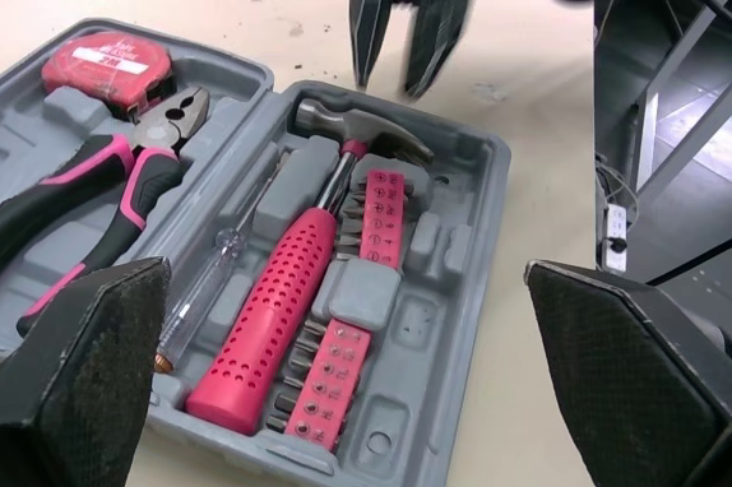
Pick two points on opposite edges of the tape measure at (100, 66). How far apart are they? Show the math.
Actual span ≈ 6.2 cm
Opposite edges: (56, 50), (172, 93)
Apparent span = √((172 - 56)² + (93 - 50)²) = 124 px
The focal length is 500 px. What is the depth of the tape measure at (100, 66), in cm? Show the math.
Distance = focal length · actual span / apparent span = 500 · 6.2 / 124 = 25.0 cm
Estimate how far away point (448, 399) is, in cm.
17.6
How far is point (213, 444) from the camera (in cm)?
15.0
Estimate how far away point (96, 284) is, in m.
0.07
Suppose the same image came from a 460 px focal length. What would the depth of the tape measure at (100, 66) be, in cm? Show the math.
Distance = focal length · actual span / apparent span = 460 · 6.2 / 124 = 23.0 cm
